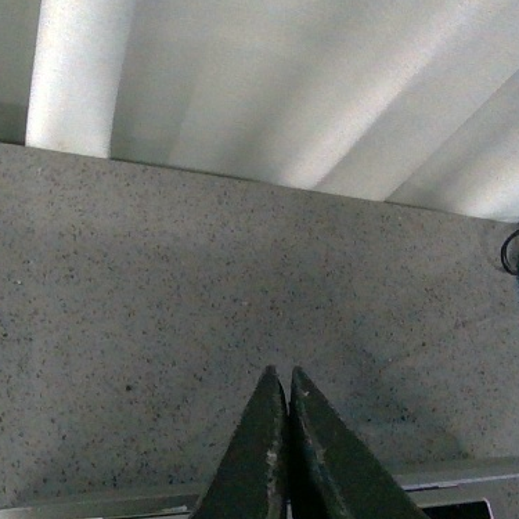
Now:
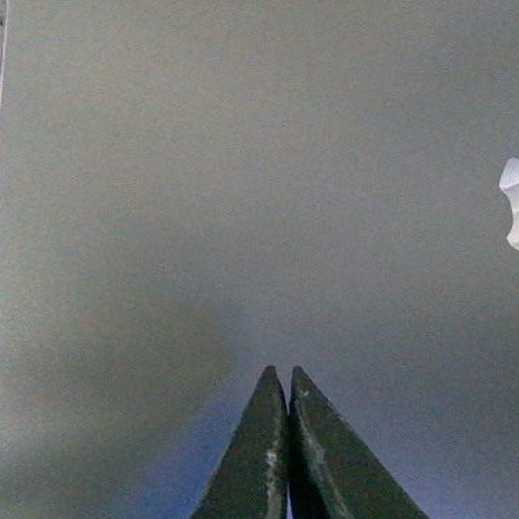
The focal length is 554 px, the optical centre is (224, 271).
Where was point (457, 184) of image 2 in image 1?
out of view
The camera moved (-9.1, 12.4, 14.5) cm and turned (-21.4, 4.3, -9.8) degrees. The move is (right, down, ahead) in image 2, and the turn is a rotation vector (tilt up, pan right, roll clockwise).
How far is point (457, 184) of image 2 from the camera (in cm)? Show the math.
Same point in image 1: out of view, so can't triangulate
Depth by eye ≈ 14.2 cm
